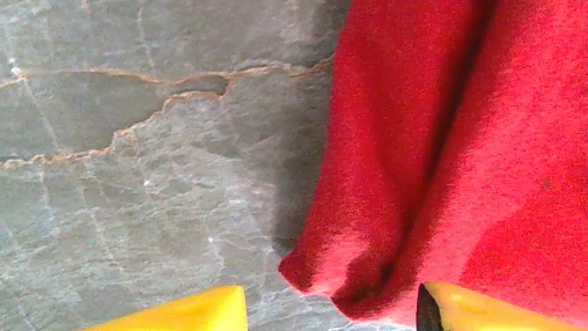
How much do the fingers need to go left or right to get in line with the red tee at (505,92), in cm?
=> The horizontal offset in the image from the tool tip to the red tee at (505,92) is 3.3 cm to the right.
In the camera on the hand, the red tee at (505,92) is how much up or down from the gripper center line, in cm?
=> In gripper coordinates, the vertical delta from the gripper's pointing axis to the red tee at (505,92) is 4.2 cm up.
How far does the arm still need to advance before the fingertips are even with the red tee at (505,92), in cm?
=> Looking down the gripper's axis, the fingertips are behind the red tee at (505,92) by 1.3 cm.
